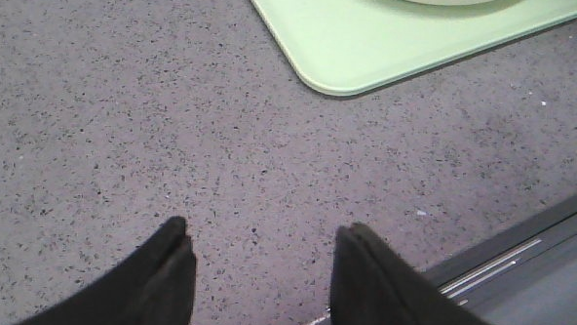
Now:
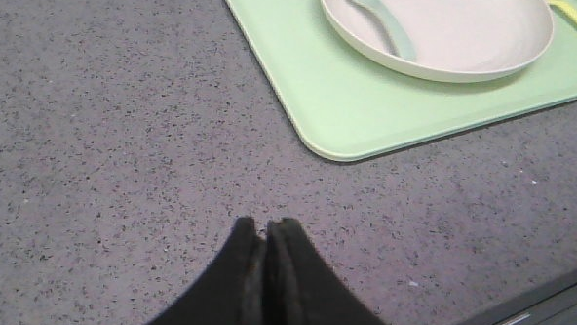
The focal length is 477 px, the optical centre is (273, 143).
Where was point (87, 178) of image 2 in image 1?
[81, 130]
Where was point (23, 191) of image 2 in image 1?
[17, 148]
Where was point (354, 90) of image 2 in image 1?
[352, 21]
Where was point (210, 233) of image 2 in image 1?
[210, 177]
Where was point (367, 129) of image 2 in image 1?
[368, 61]
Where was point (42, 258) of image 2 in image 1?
[42, 212]
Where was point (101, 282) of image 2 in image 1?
[105, 232]
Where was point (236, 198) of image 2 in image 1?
[235, 141]
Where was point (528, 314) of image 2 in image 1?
[540, 239]
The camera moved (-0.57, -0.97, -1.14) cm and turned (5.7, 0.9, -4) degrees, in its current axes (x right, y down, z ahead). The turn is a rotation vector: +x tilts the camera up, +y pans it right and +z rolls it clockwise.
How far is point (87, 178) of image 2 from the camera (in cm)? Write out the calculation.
Same point in image 1: (81, 130)
Lens distortion: small
Corrected for the turn = (81, 130) rotated by (-5.7, -0.9, 4) degrees = (72, 164)
Disparity in x = 72 - 87 = -15 px
Pixels from centre = 72 - 273 = -201 px
Depth = (focal length * move right - pixels from centre * move ahead) / disparity = (477 * (-0.57) - (-201) * (-1.14)) / (-15) = (-271.89 - 229.14) / (-15) = -501.03 / (-15) = 33.4 cm
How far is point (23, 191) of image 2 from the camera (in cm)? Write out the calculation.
Same point in image 1: (17, 148)
Lens distortion: small
Corrected for the turn = (17, 148) rotated by (-5.7, -0.9, 4) degrees = (5, 177)
Disparity in x = 5 - 23 = -18 px
Pixels from centre = 5 - 273 = -268 px
Depth = (focal length * move right - pixels from centre * move ahead) / disparity = (477 * (-0.57) - (-268) * (-1.14)) / (-18) = (-271.89 - 305.52) / (-18) = -577.41 / (-18) = 32.1 cm
